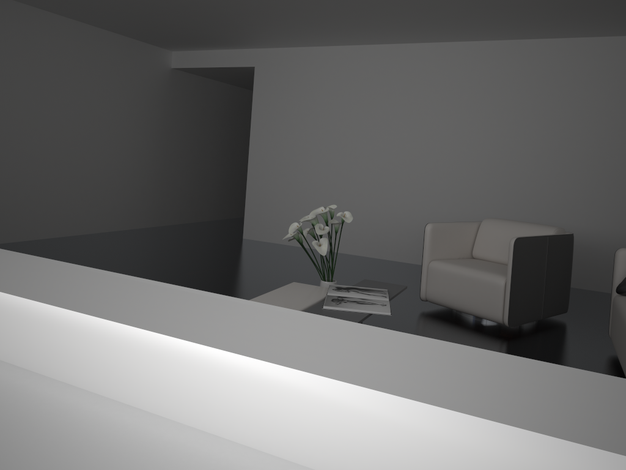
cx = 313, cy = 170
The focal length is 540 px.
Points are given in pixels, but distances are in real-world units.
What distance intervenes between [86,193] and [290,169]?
248 centimetres

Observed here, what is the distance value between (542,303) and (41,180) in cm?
515

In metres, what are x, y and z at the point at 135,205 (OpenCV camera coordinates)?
(-2.39, 0.48, 7.24)

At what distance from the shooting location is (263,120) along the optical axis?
22.9ft

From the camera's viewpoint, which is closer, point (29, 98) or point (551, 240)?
point (551, 240)

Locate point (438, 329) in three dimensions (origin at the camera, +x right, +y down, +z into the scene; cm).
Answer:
(84, 107, 363)

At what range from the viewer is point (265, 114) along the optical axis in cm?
698

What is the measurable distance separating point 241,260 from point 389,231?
1.76 m

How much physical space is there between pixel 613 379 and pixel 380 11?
4774 millimetres

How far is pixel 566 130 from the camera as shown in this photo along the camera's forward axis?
5.43 m

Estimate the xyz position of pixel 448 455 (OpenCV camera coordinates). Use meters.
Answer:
(0.08, 0.16, 0.31)

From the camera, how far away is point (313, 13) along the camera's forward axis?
5.21 metres

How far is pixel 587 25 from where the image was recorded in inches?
195

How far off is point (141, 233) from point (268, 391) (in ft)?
22.8

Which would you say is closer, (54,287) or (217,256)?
(54,287)

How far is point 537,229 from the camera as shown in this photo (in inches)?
163

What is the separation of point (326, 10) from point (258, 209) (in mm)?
2922

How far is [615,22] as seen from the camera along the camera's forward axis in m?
4.80

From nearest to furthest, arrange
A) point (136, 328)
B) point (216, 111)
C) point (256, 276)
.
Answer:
point (136, 328), point (256, 276), point (216, 111)

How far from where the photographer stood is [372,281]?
139 inches

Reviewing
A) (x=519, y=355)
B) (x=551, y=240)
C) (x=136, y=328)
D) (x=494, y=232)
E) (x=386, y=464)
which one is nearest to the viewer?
(x=386, y=464)

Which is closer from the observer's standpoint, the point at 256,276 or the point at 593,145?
the point at 256,276

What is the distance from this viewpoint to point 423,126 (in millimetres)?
6073
